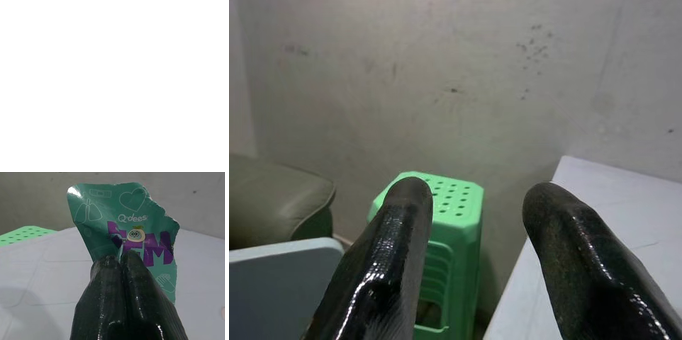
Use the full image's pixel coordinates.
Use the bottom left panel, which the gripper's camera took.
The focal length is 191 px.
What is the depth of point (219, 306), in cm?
26.9
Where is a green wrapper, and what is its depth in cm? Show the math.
Position in the image: (131, 240)
Edges: (67, 196), (173, 252)
Span in the image = √((173 − 67)² + (252 − 196)²) = 120 px
Physical span ≈ 7.8 cm
Depth = focal length × physical span / span in the image = 191 × 7.8 / 120 = 12.4 cm
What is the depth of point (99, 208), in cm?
12.0
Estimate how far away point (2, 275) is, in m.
0.27
